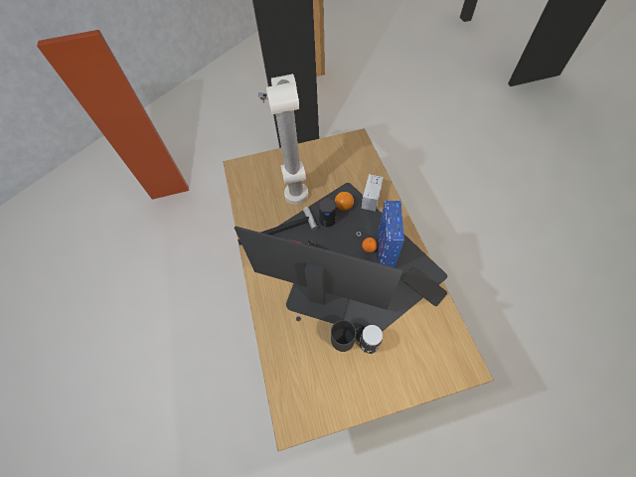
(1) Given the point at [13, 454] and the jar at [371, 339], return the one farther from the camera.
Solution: the point at [13, 454]
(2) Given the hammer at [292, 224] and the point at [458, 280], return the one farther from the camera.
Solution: the point at [458, 280]
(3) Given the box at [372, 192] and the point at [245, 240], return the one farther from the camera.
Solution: the box at [372, 192]
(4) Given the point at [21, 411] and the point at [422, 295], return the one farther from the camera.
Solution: the point at [21, 411]
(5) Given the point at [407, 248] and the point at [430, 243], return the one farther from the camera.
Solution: the point at [430, 243]
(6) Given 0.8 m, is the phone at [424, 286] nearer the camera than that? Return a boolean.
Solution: false
